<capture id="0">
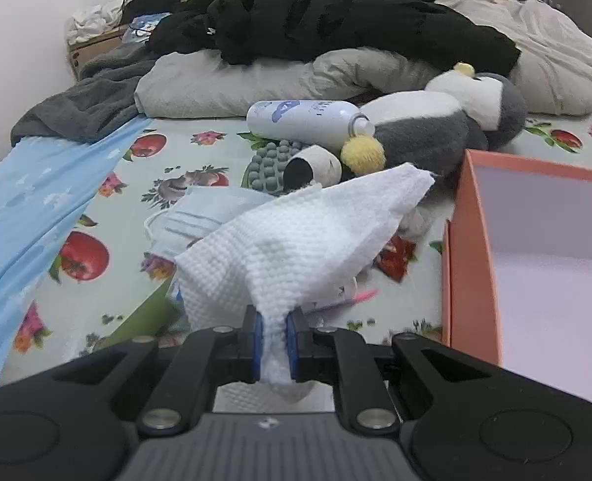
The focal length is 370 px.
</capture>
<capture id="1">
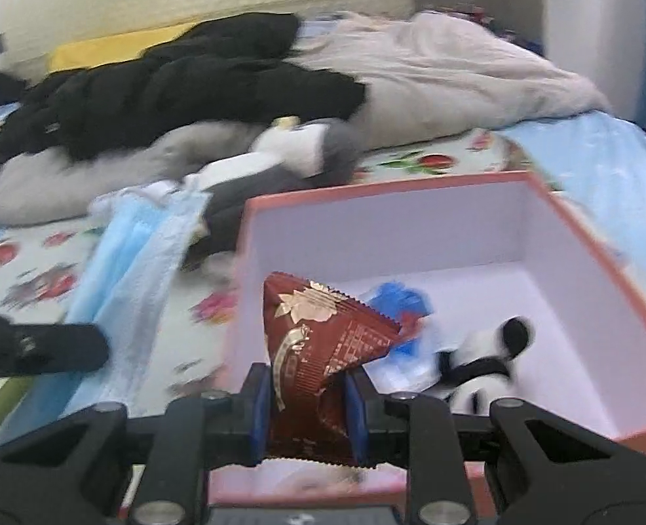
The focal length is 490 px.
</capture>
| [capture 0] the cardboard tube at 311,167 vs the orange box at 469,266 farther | The cardboard tube. |
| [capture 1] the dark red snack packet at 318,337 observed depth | 14.0 cm. |
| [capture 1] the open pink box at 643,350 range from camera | 30.8 cm. |
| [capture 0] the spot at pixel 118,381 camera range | 6.4 cm. |
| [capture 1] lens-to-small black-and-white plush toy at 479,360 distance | 37.1 cm. |
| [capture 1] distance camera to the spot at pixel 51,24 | 165.1 cm. |
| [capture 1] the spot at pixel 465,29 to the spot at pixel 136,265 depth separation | 108.7 cm. |
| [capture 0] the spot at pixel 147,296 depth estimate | 37.0 cm. |
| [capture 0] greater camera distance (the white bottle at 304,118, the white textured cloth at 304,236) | The white bottle. |
